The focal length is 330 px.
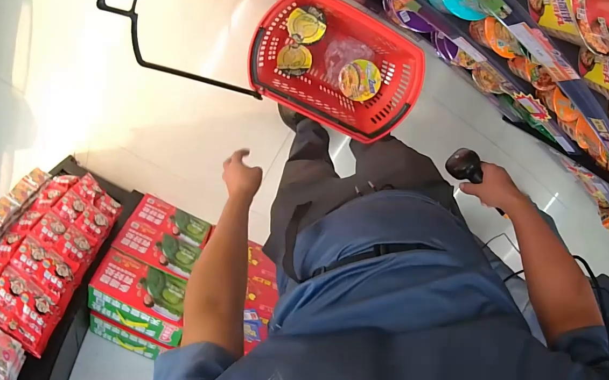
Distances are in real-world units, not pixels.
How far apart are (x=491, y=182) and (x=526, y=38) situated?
257 millimetres

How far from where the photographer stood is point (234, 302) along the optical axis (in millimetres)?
419

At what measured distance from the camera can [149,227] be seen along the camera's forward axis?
113.3 centimetres

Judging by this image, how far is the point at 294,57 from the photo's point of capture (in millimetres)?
968

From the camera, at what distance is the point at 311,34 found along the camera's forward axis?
2.738 feet

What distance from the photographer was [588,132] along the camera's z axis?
60.9cm

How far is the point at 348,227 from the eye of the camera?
0.416 m

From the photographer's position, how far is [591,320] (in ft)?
0.848

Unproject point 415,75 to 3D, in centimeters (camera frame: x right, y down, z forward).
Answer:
(29.6, -31.9, 83.6)

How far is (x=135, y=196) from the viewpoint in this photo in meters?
1.214

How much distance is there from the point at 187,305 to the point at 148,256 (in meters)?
0.739

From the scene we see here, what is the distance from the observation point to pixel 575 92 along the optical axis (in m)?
0.421

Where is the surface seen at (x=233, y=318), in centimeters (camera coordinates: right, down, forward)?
(-9.8, 16.4, 40.3)

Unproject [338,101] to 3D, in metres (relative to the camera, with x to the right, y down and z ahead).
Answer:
(0.105, -0.291, 1.057)
